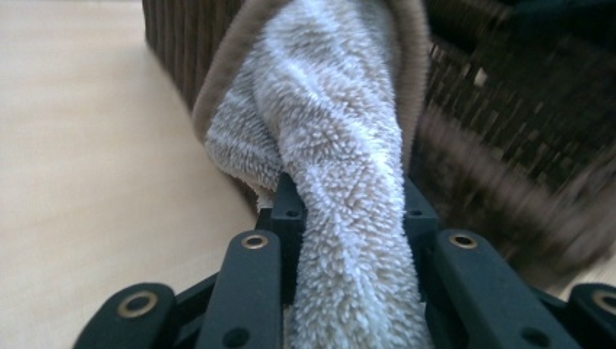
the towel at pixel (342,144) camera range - 0.086 meters
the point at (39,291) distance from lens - 0.149 meters
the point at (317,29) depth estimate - 0.096 meters
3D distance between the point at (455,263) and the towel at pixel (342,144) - 0.040 meters
